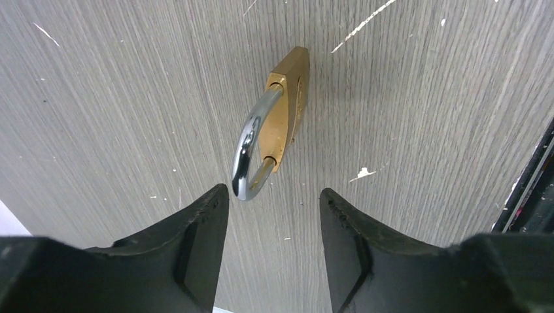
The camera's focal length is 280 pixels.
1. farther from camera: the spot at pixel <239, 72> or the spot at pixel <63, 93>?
spot at pixel <63, 93>
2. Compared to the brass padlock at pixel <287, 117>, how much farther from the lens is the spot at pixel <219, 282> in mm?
253
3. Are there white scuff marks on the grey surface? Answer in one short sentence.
Yes, there are several white scuffs on it.
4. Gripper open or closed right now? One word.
Open
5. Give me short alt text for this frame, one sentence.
A brass padlock with a shiny metal shackle sits on a scuffed grey surface in front of two black gripper fingers.
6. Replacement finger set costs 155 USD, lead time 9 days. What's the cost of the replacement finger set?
155 USD
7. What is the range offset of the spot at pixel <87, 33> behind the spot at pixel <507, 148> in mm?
52
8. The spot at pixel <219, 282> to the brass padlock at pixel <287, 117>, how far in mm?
338
